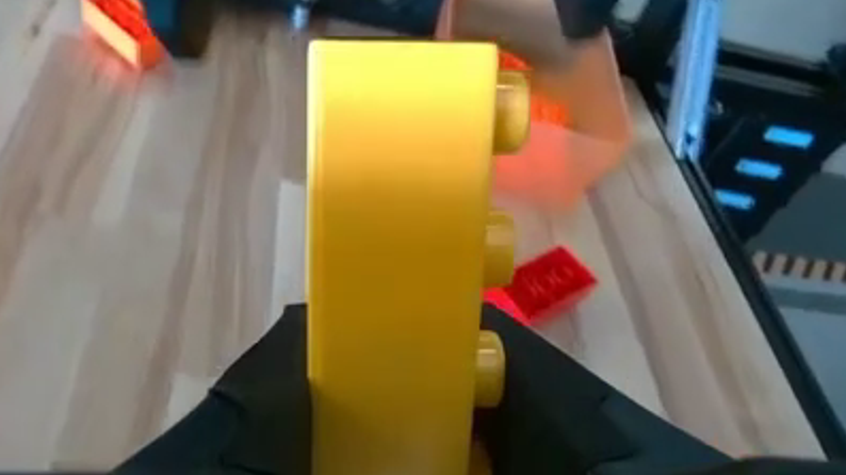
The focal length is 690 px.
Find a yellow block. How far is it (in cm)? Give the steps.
Pixel: (403, 116)
Edge pixels: (306, 304), (477, 307)
Span in pixels = √((477 − 306)² + (307 − 304)²) = 171 px
Real span ≈ 2.0 cm
Depth = focal length × real span / span in pixels = 690 × 2.0 / 171 = 8.1 cm
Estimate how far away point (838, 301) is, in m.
1.902
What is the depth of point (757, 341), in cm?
43.5
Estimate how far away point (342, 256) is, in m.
0.080
